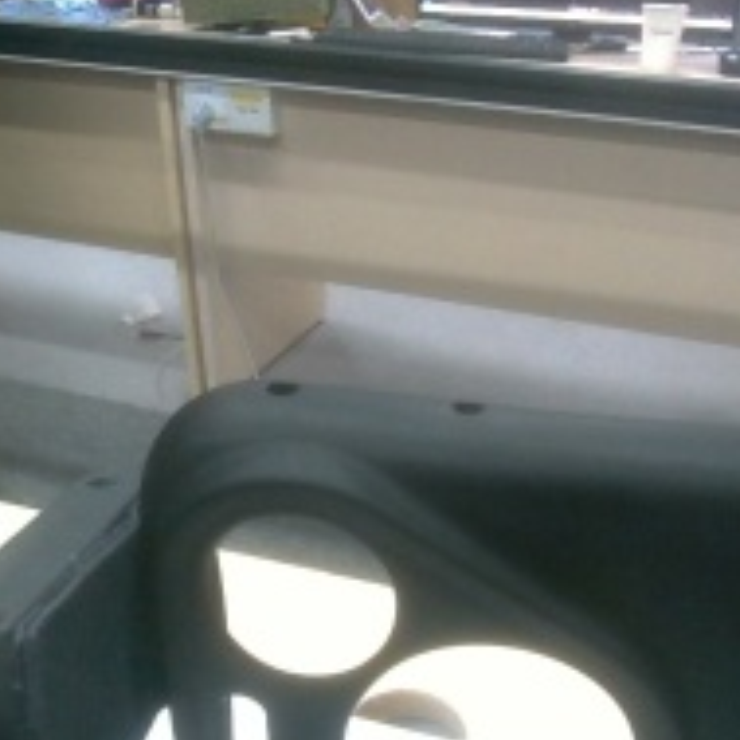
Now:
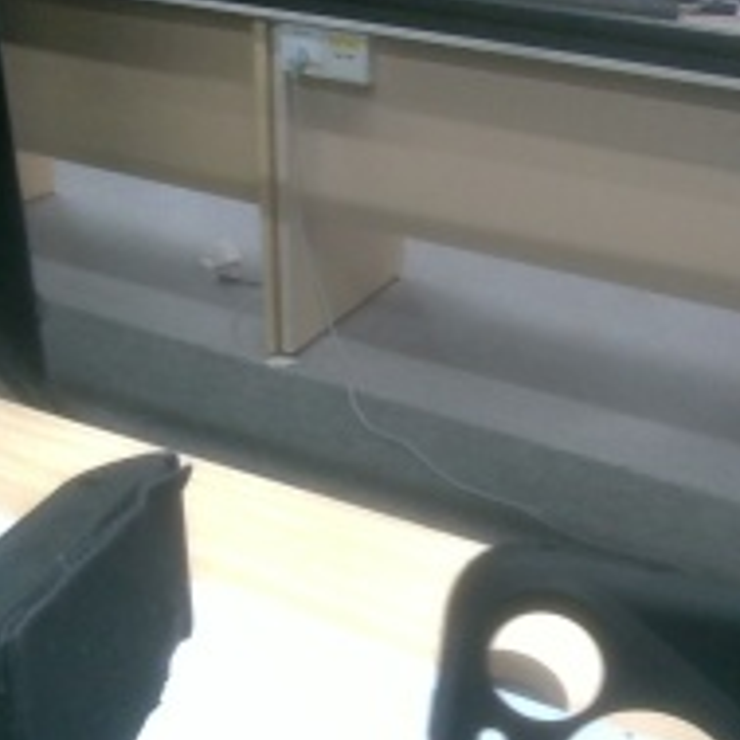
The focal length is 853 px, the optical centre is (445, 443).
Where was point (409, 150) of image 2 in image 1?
[320, 197]
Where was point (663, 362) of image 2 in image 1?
[587, 385]
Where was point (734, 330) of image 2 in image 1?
[652, 350]
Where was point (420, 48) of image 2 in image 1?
[324, 99]
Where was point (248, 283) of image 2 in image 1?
[170, 337]
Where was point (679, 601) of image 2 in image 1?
moved
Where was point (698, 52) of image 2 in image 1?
[592, 92]
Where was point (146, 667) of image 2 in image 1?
on the gripper
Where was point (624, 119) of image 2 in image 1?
[526, 156]
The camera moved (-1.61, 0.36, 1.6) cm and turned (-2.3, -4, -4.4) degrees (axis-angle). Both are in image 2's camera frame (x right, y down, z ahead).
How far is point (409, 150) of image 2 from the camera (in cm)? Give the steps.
Same point in image 1: (320, 197)
Lens distortion: small
Without the rotation = (320, 197) rotated by (2.3, 4, 4.4) degrees = (400, 155)
Shift in x = 400 - 409 = -9 px, too small to triangulate
Depth by eye: about 153.9 cm
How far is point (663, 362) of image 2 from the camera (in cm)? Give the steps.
Same point in image 1: (587, 385)
Lens distortion: small
Without the rotation = (587, 385) rotated by (2.3, 4, 4.4) degrees = (655, 363)
Shift in x = 655 - 663 = -8 px, too small to triangulate
Depth by eye: about 202.7 cm
